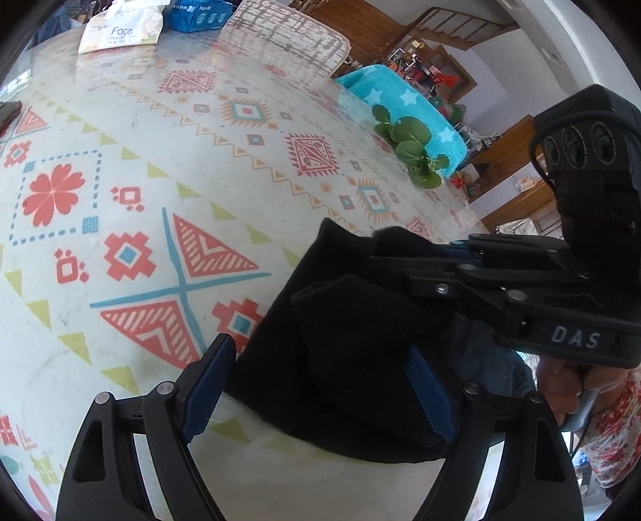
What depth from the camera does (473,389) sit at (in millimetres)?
64

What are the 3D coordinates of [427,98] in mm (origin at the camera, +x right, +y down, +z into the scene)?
(1234, -1938, 2089)

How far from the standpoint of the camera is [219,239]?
0.146 meters

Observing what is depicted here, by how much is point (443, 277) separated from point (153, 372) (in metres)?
0.138

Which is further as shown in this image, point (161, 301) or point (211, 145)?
point (211, 145)

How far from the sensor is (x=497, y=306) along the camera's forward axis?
0.201 feet

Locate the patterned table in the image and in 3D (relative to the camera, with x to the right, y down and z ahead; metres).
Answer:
(160, 160), at (-0.117, -0.080, 0.140)

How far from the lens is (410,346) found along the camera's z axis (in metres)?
0.099

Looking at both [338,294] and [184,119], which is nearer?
[338,294]

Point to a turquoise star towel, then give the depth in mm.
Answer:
[405,104], 585 mm

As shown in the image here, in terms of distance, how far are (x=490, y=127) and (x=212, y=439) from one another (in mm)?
4848

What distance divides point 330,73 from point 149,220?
704 mm

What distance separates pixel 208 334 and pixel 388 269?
96mm

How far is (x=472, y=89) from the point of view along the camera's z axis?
9.562ft

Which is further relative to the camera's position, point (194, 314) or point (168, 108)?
point (168, 108)

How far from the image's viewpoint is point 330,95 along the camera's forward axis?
397mm

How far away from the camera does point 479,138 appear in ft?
9.325

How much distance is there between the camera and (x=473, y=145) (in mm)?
2945

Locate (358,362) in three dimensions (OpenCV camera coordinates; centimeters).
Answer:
(1.8, 4.1, 10.4)

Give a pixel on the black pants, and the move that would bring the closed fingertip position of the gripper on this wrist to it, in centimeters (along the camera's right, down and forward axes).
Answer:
(344, 341), offset (1.1, -0.4, -2.9)
